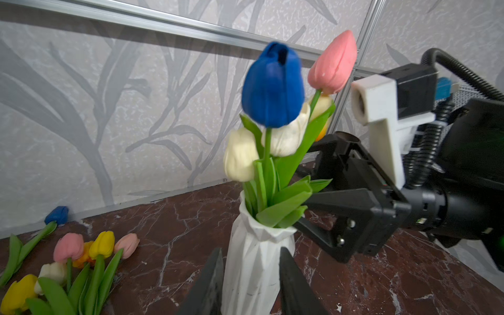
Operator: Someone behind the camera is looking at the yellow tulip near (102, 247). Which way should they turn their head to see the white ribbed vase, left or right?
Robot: right
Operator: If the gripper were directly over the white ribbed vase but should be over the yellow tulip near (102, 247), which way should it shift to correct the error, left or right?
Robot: left
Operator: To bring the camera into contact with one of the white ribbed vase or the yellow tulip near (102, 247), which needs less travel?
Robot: the white ribbed vase
